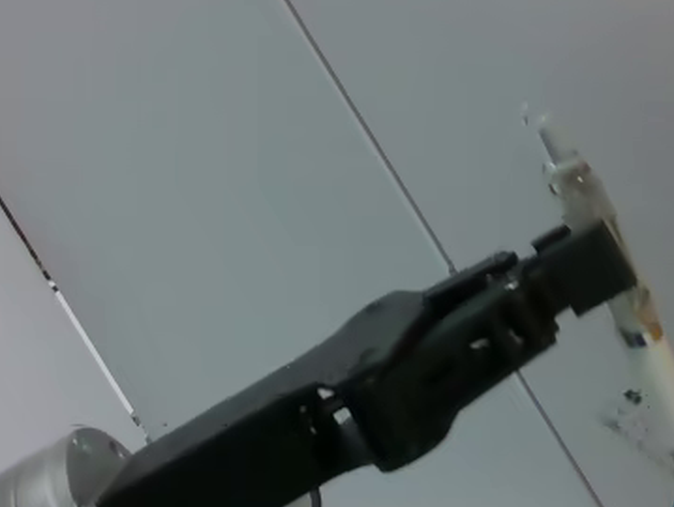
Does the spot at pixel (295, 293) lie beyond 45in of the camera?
No.
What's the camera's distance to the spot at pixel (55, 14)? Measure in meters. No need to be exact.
Approx. 0.80m.
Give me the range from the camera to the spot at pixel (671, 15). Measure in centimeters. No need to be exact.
Approx. 50cm.
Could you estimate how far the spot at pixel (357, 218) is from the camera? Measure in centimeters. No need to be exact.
Approx. 68cm.
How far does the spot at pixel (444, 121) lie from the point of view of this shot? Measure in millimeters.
Approx. 603mm.
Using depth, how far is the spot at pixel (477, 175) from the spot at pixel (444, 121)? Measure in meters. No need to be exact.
Approx. 0.03m.
